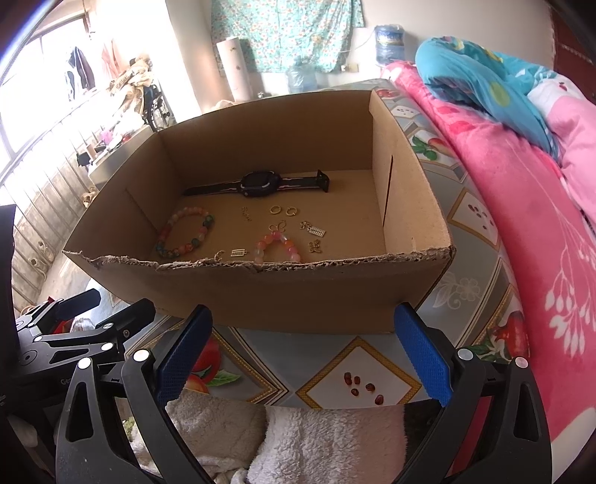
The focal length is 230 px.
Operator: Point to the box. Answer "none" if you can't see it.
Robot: column 298, row 293
